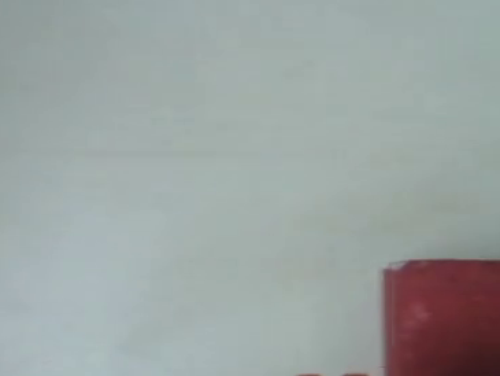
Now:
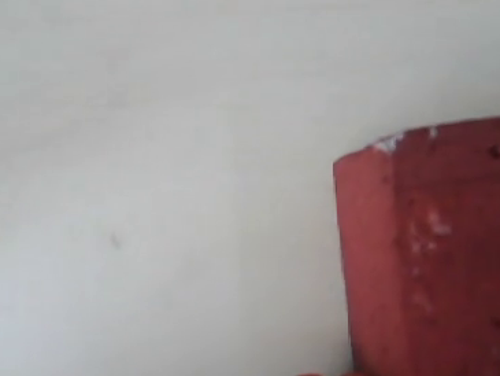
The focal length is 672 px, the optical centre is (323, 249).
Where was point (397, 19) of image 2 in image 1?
out of view
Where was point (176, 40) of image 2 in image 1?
[476, 170]
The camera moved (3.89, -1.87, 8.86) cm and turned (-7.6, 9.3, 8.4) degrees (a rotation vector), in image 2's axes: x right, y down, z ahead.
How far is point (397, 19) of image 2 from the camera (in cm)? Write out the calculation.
Match in image 1: out of view, so can't triangulate
Estimated depth ≈ 14.8 cm
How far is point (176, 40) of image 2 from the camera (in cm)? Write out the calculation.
Match in image 1: (476, 170)
Lens distortion: small
Corrected for the turn = (476, 170) rotated by (7.6, -9.3, -8.4) degrees = (347, 67)
Parallax in x = 347 - 176 = 171 px
Pixels from centre = 347 - 323 = 24 px
Depth = (focal length × move right - pixels from centre × move ahead) / parallax = (672 × 3.89 - 24 × 8.86) / 171 = (2614.08 - 212.64) / 171 = 2401.44 / 171 = 14.0 cm
